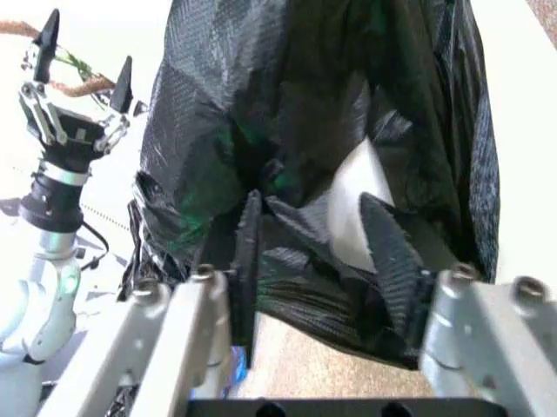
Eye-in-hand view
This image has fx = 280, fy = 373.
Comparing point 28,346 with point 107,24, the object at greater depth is point 107,24.
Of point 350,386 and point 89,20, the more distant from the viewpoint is point 89,20.
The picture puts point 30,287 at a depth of 347 mm.
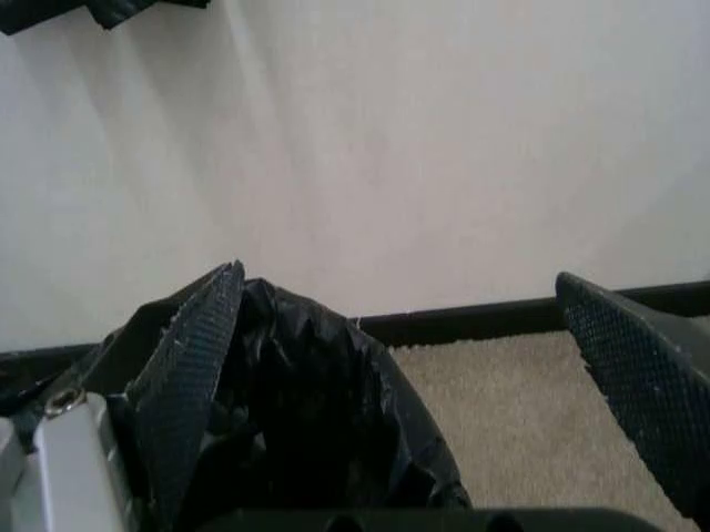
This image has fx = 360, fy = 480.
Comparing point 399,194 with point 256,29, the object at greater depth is point 399,194.
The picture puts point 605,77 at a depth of 399 mm.
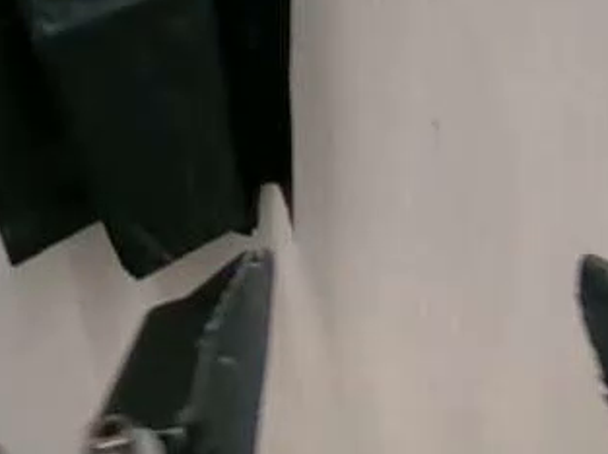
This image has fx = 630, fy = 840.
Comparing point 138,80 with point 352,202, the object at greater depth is point 352,202.
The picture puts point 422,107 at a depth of 430 mm.
